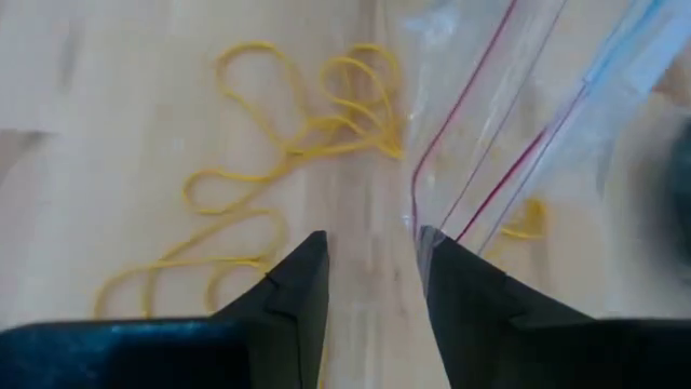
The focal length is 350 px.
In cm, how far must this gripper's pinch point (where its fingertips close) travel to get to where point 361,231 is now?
7.5

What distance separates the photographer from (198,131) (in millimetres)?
186

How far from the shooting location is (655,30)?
23.3cm

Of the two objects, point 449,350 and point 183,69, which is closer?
point 449,350

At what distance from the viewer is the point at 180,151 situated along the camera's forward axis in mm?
183

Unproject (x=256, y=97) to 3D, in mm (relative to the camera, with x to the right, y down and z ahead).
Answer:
(-49, -52, 193)

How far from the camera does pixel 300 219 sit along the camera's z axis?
0.182 meters

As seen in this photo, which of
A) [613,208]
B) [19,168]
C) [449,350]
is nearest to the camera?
[449,350]

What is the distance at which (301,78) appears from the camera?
0.198 m

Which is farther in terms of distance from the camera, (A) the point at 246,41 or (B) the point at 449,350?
(A) the point at 246,41

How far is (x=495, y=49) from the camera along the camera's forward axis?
218 mm

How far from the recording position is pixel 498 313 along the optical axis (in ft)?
0.207

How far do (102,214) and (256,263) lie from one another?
0.079m

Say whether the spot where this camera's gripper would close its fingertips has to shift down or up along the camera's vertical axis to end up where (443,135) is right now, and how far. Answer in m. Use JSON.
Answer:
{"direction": "up", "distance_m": 0.052}

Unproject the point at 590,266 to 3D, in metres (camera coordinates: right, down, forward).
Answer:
(0.136, 0.040, 0.193)

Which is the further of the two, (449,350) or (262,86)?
(262,86)

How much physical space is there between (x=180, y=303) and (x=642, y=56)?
313 millimetres

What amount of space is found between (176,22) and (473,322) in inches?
8.41

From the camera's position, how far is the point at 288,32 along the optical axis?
8.01 inches

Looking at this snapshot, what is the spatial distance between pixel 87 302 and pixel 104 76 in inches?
4.57

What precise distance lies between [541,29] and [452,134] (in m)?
0.098

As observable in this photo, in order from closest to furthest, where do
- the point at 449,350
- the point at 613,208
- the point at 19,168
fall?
the point at 449,350 < the point at 19,168 < the point at 613,208

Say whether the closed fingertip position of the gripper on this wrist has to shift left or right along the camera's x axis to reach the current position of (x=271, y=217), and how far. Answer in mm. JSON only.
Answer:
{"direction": "left", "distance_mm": 48}

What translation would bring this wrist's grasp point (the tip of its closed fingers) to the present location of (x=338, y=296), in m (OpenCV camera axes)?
(-0.014, 0.033, 0.067)

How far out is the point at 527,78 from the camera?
0.216m

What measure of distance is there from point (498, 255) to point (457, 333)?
12.5cm

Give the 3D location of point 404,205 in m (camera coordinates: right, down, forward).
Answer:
(0.032, 0.007, 0.190)
